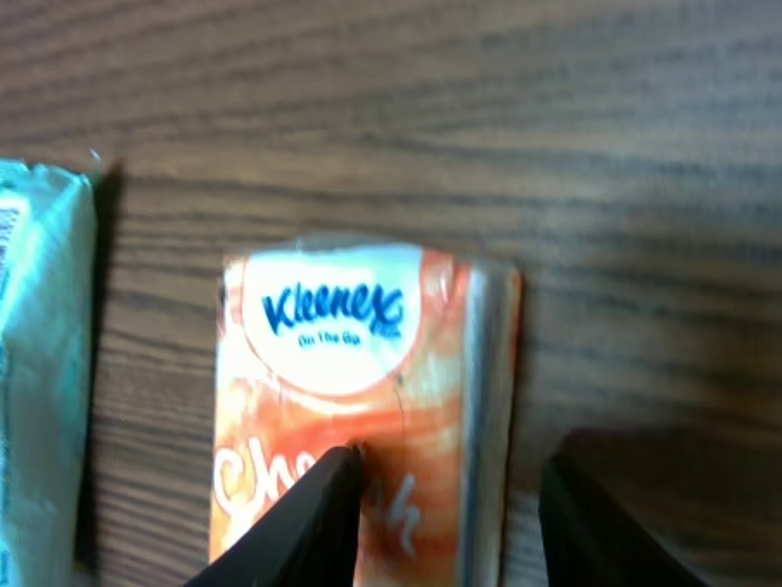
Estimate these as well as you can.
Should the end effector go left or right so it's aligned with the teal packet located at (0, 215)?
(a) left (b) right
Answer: a
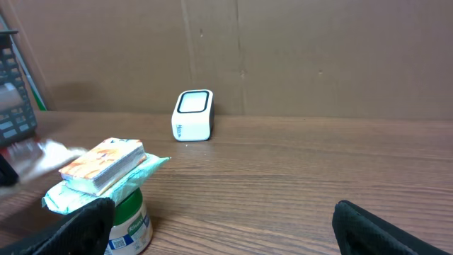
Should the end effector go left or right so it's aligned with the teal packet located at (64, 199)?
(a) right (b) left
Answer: b
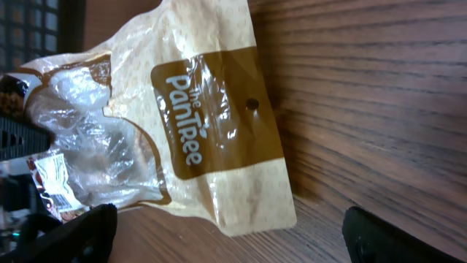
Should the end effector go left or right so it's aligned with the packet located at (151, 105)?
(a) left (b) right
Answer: a
